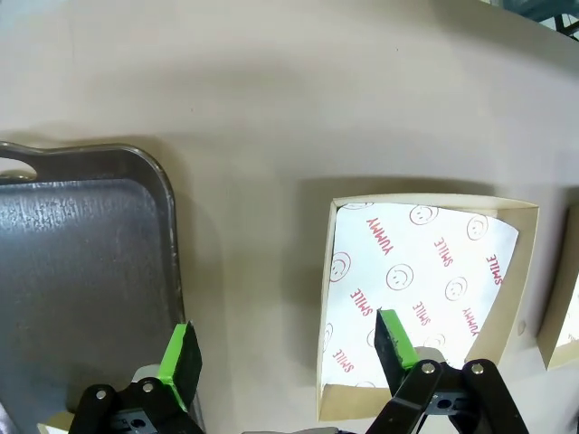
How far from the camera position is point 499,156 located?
178 millimetres

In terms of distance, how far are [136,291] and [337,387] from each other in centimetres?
15.1

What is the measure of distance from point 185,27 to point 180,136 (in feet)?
0.210

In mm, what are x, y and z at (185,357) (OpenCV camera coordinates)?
(-38, 50, 109)

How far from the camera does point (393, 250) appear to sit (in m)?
0.189

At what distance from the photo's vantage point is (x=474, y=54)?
0.163 m

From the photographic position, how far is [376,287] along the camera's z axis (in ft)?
0.636

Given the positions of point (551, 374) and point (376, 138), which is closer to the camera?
point (376, 138)

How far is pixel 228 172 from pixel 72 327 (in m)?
0.161

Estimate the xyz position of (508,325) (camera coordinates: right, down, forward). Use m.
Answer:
(0.150, 0.071, 0.179)

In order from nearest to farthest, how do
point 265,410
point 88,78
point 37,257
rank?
point 88,78 → point 37,257 → point 265,410

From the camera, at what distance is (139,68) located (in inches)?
6.26

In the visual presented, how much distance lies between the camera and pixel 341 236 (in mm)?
184

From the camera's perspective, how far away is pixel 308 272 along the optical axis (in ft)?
0.623

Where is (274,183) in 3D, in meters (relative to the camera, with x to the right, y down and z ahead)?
(-0.008, -0.021, 0.177)

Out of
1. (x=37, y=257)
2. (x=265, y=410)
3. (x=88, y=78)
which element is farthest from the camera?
(x=265, y=410)

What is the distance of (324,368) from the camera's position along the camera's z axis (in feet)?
0.675

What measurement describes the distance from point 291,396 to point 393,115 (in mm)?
198

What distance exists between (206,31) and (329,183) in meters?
0.111

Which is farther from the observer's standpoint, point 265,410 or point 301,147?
point 265,410

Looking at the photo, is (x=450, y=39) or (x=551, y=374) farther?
(x=551, y=374)

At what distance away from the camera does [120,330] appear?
0.192 meters

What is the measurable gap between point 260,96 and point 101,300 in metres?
0.162
